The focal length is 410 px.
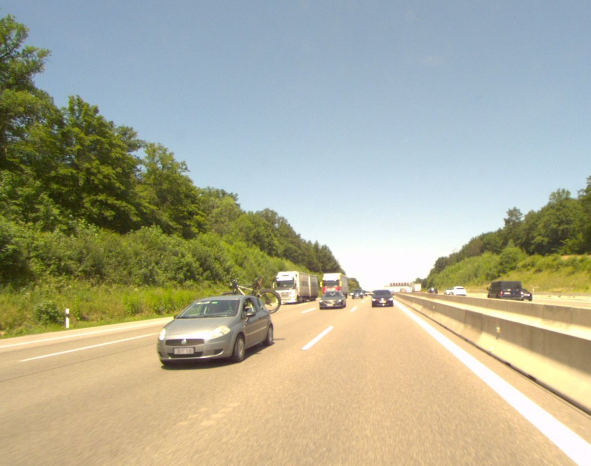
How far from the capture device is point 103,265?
122 feet

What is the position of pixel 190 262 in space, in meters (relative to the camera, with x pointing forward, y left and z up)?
(48.64, 11.03, -3.70)

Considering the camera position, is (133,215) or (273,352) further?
(133,215)

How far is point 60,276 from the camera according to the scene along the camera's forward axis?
30972 millimetres

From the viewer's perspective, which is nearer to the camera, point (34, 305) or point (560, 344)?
point (560, 344)

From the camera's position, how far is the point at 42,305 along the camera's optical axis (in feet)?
82.7

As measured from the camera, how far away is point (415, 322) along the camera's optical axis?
17291 mm

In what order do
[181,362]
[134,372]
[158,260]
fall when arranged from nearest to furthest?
1. [181,362]
2. [134,372]
3. [158,260]

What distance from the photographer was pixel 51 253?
1216 inches

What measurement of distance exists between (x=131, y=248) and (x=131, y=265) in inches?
66.2

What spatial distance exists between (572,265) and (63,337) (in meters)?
72.8

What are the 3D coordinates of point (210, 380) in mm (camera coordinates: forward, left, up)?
(7868, 1540, -2834)

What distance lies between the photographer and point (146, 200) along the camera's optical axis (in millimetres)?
66379

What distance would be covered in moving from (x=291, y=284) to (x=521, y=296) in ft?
94.2

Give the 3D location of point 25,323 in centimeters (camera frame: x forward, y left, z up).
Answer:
(2426, 1376, -506)

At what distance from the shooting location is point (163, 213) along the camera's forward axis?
78773mm

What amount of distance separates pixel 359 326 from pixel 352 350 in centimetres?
642

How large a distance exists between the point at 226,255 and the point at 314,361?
53.0 metres

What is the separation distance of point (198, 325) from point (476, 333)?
260 inches

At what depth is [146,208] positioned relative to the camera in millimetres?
67723

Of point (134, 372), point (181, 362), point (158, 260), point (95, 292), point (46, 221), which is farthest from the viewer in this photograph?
point (46, 221)

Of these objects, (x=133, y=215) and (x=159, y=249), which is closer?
(x=159, y=249)

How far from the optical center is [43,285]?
2868 cm
